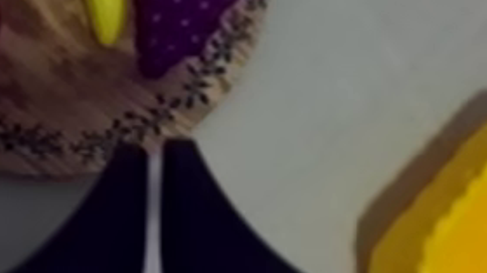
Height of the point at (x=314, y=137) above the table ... 0.0 cm
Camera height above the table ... 43.0 cm
